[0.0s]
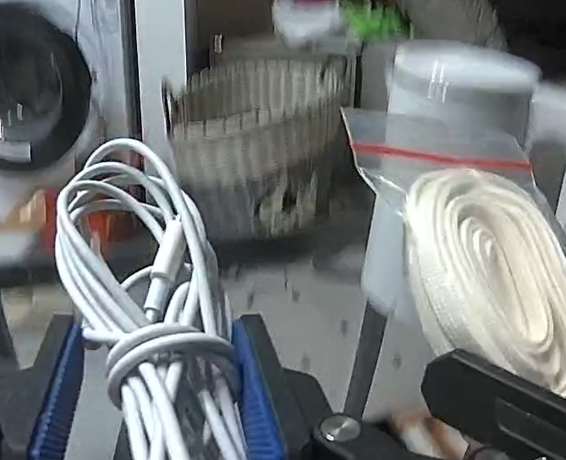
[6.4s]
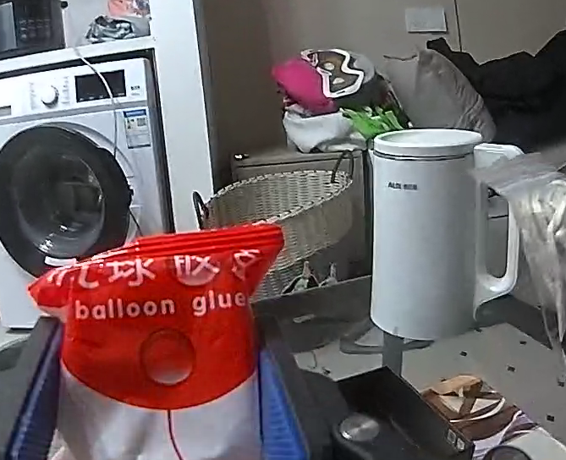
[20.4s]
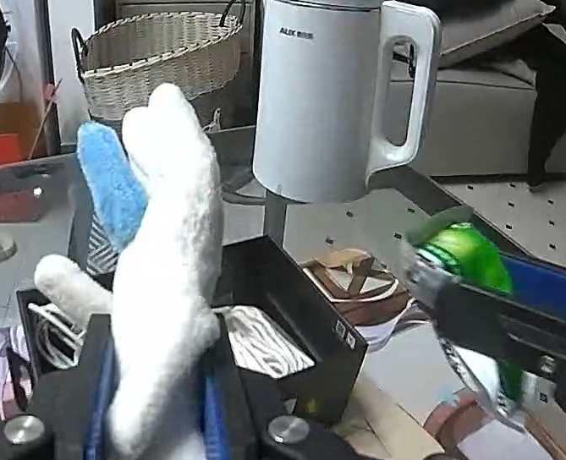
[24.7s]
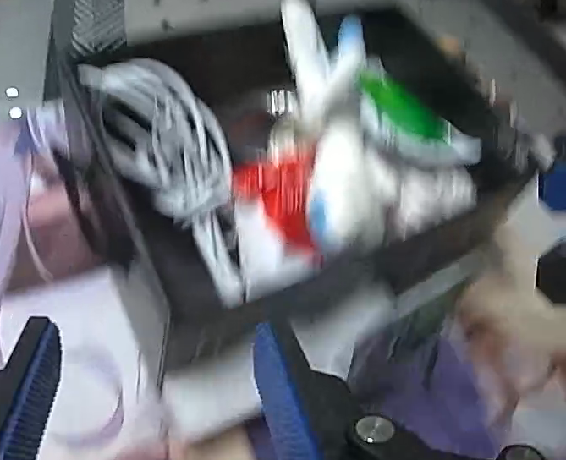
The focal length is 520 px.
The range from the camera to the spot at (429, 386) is 0.220 metres.
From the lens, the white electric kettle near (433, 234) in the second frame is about 0.552 metres away.
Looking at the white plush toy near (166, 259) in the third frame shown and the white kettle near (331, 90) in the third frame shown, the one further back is the white kettle.
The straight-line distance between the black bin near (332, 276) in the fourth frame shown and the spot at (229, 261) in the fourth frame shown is 0.048 metres.
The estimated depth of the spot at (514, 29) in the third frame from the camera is 1.365 metres.
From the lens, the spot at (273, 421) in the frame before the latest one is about 0.087 metres away.
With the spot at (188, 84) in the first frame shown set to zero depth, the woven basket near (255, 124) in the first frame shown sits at -0.196 metres.
